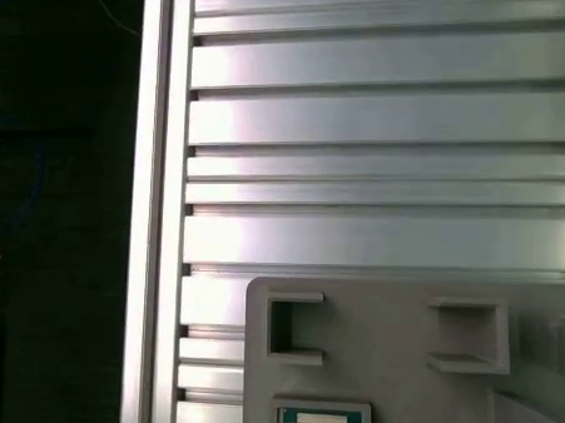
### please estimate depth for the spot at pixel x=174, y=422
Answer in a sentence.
Relative to the camera, the spot at pixel x=174, y=422 sits at a depth of 12.1 in.

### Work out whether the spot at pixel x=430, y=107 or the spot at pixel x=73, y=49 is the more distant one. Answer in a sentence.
Between the spot at pixel x=430, y=107 and the spot at pixel x=73, y=49, the greater distance from the camera belongs to the spot at pixel x=73, y=49.

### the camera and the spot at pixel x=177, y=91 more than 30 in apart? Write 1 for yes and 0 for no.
0

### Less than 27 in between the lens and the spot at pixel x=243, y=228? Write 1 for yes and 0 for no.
1

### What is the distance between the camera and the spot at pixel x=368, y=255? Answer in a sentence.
The spot at pixel x=368, y=255 has a depth from the camera of 12.6 in.

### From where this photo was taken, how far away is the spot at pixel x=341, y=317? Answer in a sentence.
Relative to the camera, the spot at pixel x=341, y=317 sits at a depth of 11.9 in.

